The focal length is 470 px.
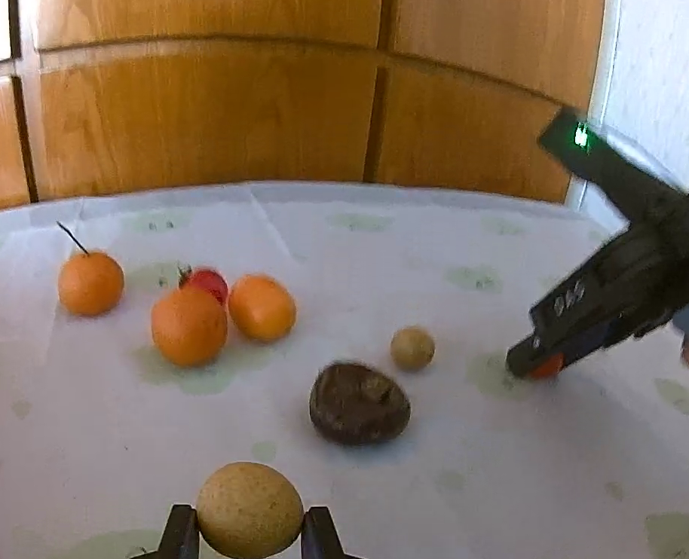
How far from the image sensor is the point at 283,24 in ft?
1.442

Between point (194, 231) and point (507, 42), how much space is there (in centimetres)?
49.0

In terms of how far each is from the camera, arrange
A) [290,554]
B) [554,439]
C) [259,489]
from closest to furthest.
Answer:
[259,489] < [290,554] < [554,439]

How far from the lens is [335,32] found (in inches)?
18.32

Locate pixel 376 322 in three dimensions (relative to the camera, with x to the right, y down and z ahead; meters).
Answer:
(0.020, 0.026, 0.286)

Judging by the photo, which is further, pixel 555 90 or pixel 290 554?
pixel 555 90

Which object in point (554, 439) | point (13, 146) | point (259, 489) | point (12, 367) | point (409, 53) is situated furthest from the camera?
point (409, 53)

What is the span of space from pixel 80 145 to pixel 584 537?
0.518 metres

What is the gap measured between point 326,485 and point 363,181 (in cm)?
44.8

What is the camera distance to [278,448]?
7.29 inches

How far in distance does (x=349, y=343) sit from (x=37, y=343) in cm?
17.8

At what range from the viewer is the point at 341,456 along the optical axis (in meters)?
0.188

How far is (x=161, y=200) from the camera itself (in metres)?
0.420

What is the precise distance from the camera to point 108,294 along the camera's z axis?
0.245m

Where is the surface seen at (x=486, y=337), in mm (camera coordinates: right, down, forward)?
(96, 34, 299)

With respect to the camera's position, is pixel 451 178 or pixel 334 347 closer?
pixel 334 347

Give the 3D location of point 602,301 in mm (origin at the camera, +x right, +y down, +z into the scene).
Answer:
(111, 2, 177)

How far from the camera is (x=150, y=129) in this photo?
437mm

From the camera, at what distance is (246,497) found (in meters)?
0.097

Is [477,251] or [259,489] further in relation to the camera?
[477,251]

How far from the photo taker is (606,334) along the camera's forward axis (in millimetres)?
249

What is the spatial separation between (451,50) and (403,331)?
436 millimetres

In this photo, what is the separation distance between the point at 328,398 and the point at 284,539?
9.6cm
